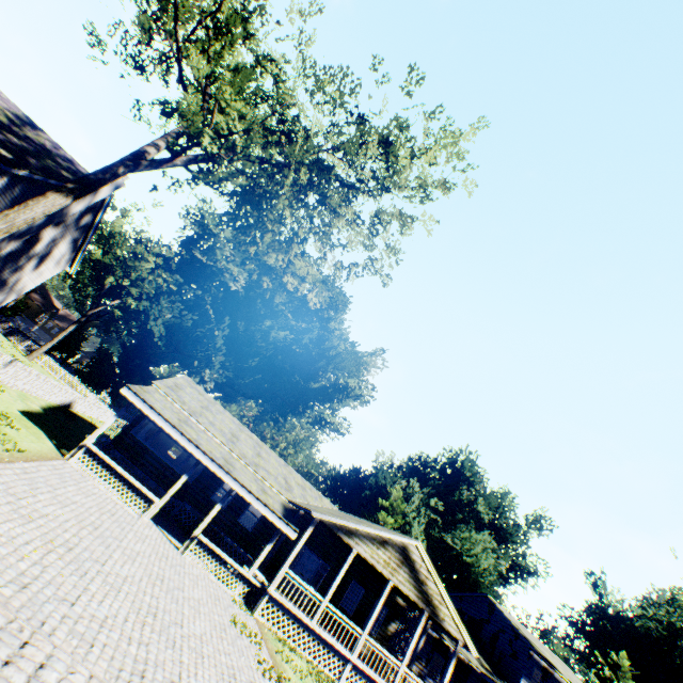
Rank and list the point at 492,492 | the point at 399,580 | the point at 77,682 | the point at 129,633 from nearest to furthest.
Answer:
the point at 77,682, the point at 129,633, the point at 399,580, the point at 492,492

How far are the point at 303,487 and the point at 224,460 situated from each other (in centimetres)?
934

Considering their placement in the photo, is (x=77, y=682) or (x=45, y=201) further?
(x=45, y=201)

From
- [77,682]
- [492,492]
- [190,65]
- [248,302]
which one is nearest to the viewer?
[77,682]

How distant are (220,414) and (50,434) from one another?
9437 millimetres

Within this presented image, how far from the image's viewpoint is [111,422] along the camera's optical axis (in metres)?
14.8

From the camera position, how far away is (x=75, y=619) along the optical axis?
5.85 metres

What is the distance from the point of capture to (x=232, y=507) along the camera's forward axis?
1956 centimetres

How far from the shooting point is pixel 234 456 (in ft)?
65.1

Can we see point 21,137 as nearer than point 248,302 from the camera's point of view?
Yes

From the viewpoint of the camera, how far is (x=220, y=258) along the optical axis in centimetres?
4244

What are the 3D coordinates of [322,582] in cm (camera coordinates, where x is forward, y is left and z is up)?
(1925, 105, -1357)

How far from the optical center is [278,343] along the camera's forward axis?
46.6m

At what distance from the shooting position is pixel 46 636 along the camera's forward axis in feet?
16.5

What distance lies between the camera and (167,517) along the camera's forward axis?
18.3 metres

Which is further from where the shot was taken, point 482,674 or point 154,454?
point 482,674

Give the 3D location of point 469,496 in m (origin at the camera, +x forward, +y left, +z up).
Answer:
(50.28, -18.78, -22.86)

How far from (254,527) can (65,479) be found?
11.0m

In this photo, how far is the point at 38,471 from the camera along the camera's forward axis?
1052cm

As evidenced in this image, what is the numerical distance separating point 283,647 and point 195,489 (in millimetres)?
8965

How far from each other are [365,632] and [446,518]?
1567 inches

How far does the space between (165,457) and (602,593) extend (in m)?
85.1

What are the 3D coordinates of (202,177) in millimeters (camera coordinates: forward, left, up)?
(12430, 5069, 5962)
